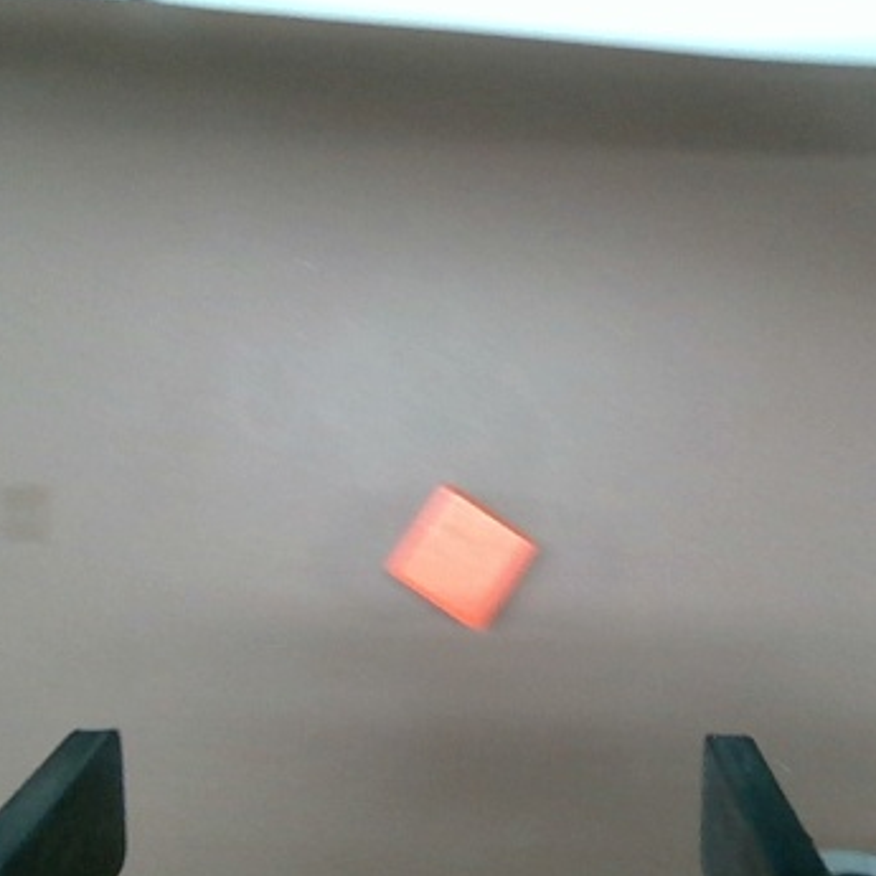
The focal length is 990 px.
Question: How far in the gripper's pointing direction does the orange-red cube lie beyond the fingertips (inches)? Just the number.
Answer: 11.7

